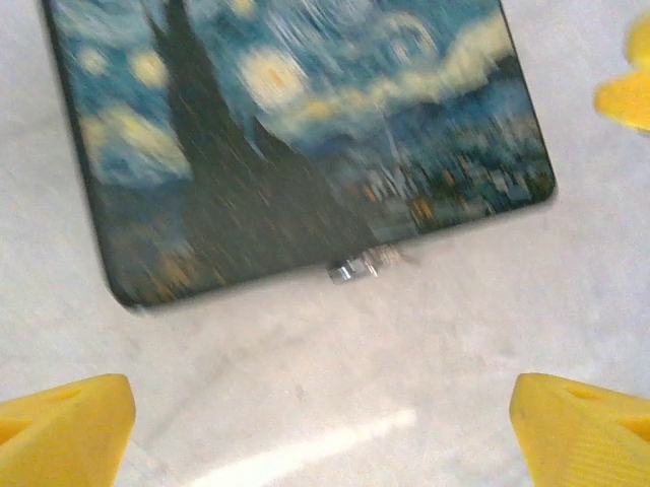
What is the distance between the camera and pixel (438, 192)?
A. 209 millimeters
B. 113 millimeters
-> A.
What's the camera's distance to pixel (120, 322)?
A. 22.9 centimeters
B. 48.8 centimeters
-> A.
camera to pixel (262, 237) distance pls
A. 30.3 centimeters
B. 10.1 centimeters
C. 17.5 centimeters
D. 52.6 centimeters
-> C.
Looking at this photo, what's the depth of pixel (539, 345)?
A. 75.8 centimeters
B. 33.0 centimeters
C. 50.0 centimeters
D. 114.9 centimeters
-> B.
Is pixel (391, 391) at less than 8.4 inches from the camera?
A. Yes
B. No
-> B.
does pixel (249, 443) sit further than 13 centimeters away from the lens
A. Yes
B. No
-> A.
